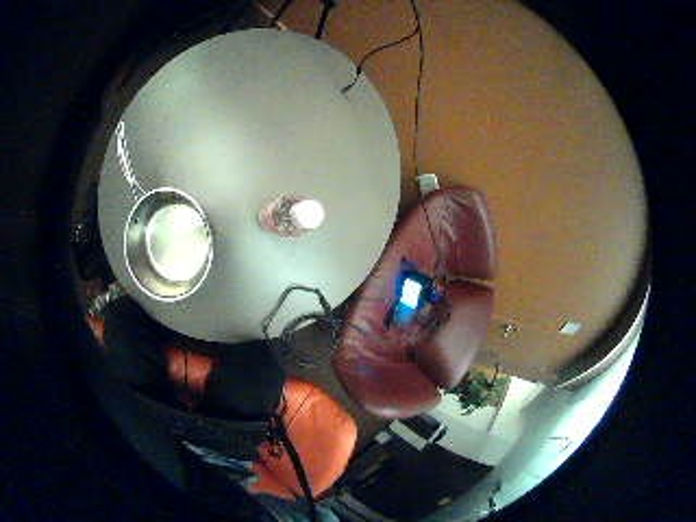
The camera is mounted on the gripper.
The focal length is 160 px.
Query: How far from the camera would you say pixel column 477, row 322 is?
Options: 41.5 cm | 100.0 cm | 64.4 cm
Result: 64.4 cm
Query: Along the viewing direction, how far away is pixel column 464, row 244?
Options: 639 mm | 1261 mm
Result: 639 mm
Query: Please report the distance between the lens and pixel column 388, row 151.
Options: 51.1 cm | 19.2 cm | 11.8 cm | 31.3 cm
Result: 51.1 cm
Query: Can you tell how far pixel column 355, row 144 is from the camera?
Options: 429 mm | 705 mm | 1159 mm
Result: 429 mm
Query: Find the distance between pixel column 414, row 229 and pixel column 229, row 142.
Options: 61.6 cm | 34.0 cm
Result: 61.6 cm
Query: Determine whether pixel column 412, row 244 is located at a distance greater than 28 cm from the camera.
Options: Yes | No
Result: Yes
